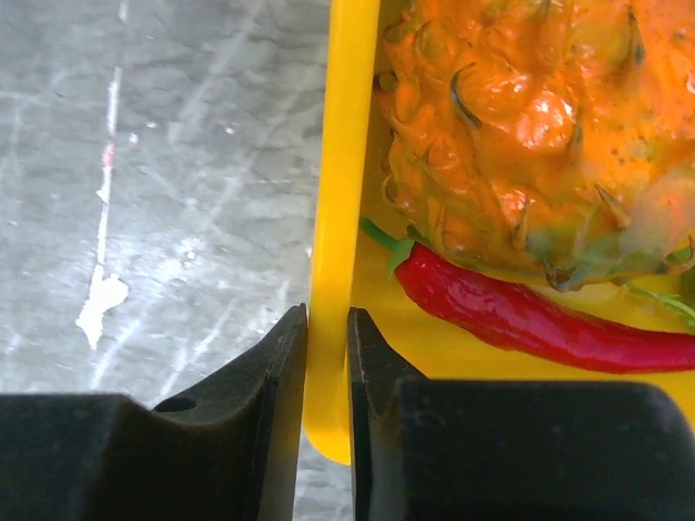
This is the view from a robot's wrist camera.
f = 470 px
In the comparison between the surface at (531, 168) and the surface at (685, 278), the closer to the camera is the surface at (531, 168).
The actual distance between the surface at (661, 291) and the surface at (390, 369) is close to 6 inches.
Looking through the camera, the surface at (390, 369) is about 4 inches away.
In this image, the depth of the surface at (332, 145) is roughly 5 inches.
